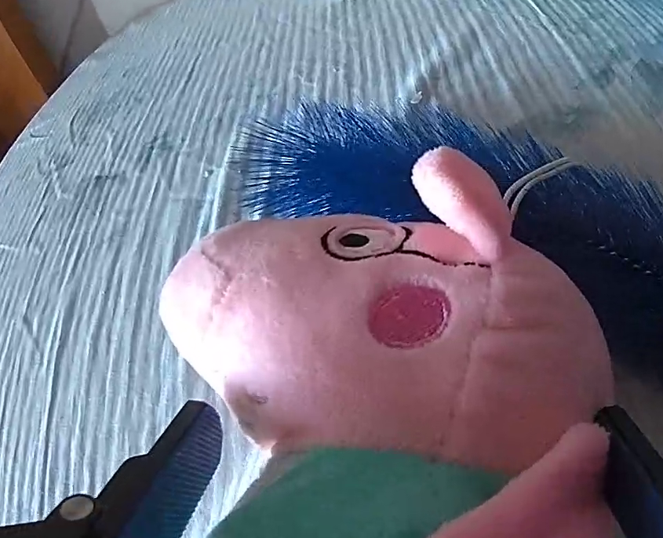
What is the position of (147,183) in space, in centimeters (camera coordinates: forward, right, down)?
(28.5, -11.7, -5.3)

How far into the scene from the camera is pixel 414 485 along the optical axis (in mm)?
88

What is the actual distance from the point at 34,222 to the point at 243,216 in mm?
191

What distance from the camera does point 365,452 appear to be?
0.10 m

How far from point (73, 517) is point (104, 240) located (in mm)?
223

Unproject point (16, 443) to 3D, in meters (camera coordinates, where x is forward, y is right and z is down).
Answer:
(0.202, -0.168, 0.088)

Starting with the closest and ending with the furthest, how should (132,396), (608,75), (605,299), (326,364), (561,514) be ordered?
1. (561,514)
2. (326,364)
3. (605,299)
4. (132,396)
5. (608,75)

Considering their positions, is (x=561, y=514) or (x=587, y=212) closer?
(x=561, y=514)

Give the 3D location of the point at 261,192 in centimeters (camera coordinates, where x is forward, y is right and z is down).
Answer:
(24.6, -3.6, -3.9)

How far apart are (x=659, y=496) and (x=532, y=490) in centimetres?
2.5

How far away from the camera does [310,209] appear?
195 mm

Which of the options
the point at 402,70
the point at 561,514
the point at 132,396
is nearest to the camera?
the point at 561,514

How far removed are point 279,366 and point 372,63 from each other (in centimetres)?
24.0

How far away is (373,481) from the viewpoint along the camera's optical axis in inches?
3.54

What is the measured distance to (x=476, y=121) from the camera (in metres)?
0.23

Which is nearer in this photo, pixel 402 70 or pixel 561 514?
pixel 561 514

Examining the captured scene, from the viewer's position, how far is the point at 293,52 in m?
0.33

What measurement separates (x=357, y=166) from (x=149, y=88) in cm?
26.6

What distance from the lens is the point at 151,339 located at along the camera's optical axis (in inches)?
8.35

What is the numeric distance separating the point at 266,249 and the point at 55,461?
0.16 metres

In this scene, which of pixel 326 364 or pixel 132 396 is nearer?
pixel 326 364

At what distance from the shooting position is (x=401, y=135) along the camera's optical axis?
0.19m

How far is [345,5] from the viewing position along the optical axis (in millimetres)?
359
